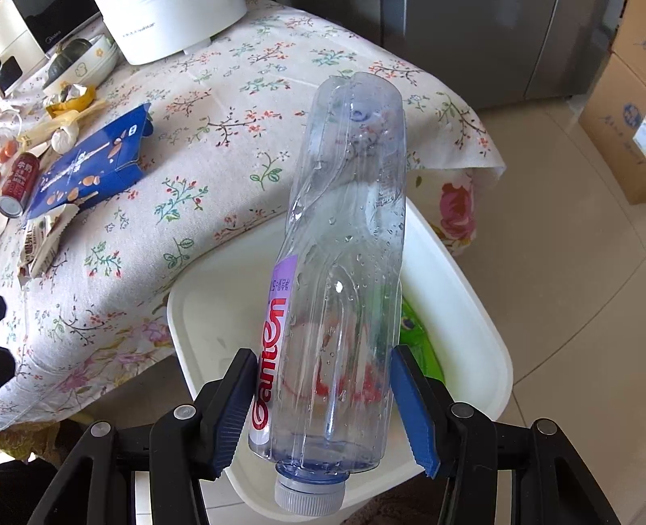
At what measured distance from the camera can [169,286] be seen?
8.70 inches

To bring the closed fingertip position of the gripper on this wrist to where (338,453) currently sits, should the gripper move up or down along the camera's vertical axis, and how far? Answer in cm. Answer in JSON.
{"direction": "down", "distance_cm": 2.9}

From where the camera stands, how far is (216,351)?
0.870ft

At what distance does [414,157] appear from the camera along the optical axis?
0.816 ft

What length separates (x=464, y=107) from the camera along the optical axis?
0.223 metres

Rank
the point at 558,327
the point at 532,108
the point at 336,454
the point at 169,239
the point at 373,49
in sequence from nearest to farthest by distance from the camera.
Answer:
the point at 336,454
the point at 169,239
the point at 373,49
the point at 558,327
the point at 532,108

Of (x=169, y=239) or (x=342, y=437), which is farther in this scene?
(x=169, y=239)

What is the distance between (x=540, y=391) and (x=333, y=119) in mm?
555

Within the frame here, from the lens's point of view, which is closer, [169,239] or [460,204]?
[169,239]

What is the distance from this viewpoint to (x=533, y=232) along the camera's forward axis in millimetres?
480

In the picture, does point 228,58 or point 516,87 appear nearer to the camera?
point 228,58

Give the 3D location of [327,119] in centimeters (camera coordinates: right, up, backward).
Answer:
(0.3, 8.1, -13.9)

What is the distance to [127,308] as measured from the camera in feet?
0.681

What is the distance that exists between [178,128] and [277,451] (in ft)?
0.955

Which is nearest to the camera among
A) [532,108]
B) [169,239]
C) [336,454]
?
[336,454]

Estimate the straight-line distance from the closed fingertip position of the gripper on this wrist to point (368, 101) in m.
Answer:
0.135

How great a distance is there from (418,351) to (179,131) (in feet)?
1.187

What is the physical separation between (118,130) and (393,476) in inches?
15.96

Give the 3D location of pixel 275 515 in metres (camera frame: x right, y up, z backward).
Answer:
(-0.034, -0.180, -0.152)

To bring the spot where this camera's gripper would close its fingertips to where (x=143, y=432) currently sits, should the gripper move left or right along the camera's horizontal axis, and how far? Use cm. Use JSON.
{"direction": "left", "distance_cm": 5.2}

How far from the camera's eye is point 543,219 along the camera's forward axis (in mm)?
491

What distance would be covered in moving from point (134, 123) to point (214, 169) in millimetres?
122

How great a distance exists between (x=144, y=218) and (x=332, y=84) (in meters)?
0.177

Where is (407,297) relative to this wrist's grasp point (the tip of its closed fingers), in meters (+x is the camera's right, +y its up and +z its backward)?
(0.098, 0.005, -0.195)

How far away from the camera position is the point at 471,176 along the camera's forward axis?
281mm

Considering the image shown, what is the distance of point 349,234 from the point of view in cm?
11.7

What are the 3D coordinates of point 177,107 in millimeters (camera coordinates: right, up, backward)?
(-164, 184, -258)
